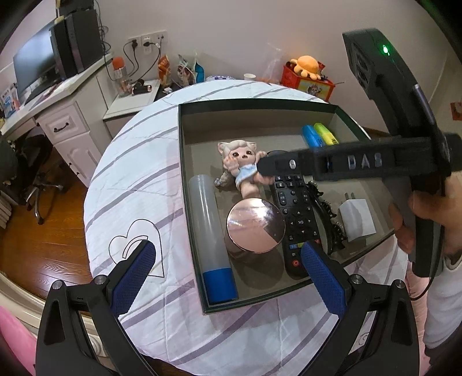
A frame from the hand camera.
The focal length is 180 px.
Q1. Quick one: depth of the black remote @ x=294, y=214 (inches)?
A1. 7 inches.

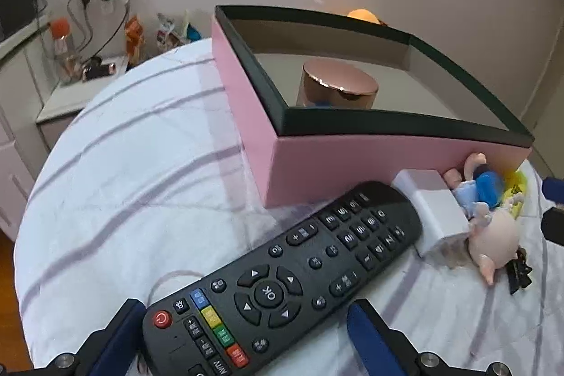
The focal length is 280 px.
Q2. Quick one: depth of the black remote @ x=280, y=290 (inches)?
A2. 4 inches.

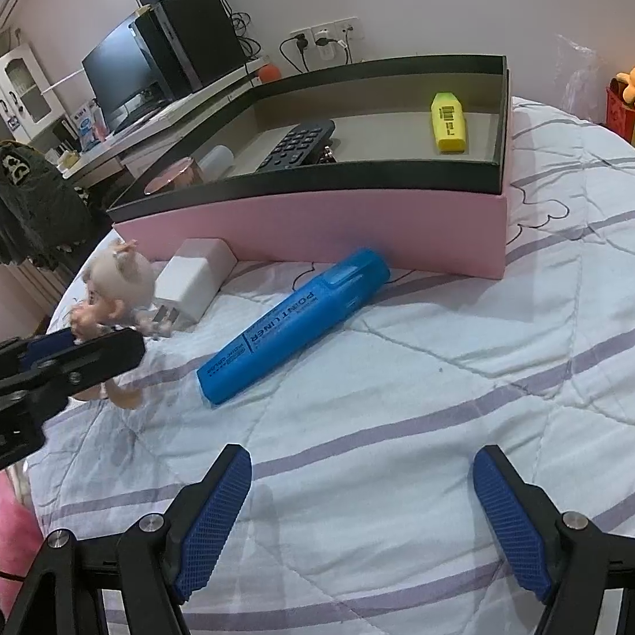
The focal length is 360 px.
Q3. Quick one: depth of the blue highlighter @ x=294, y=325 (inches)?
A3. 6 inches.

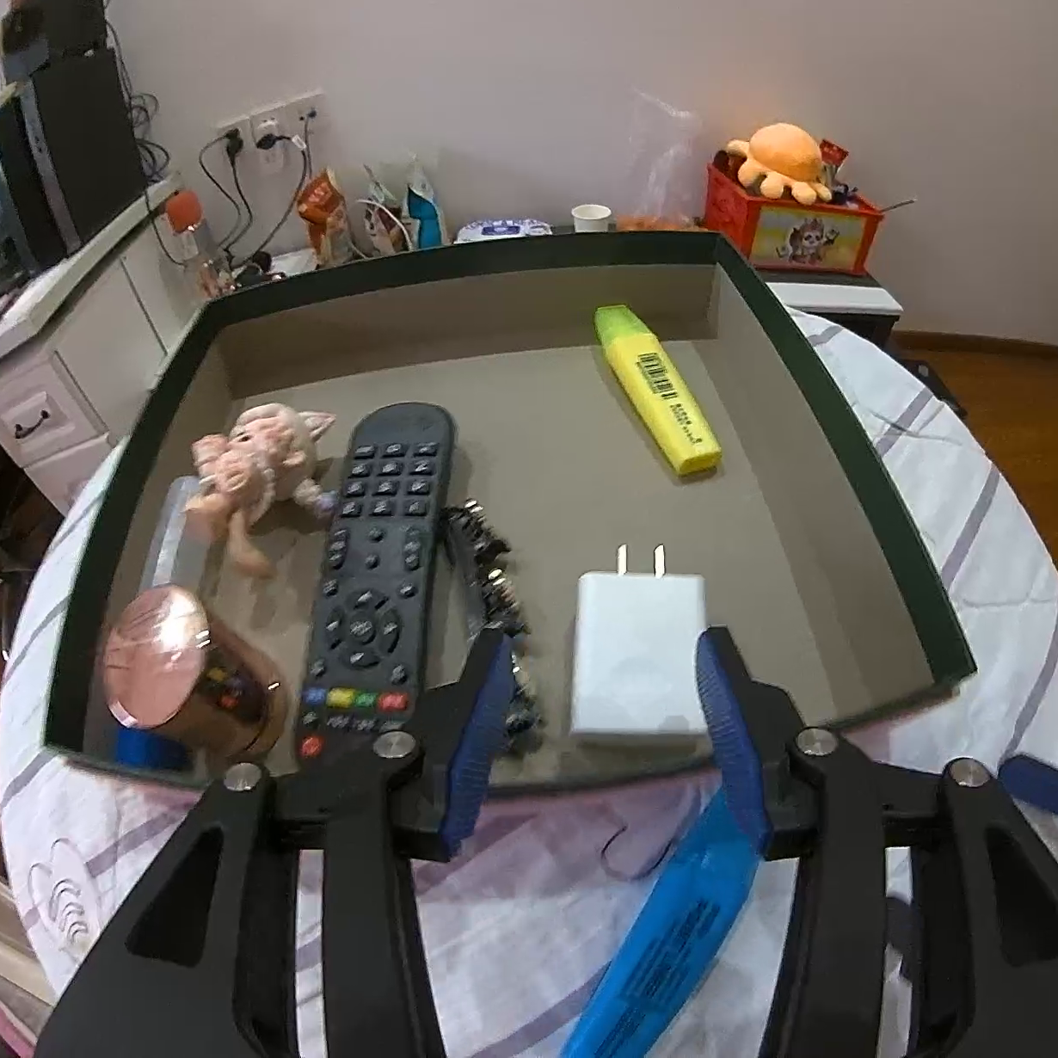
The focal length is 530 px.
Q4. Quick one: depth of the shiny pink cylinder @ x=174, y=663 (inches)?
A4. 4 inches.

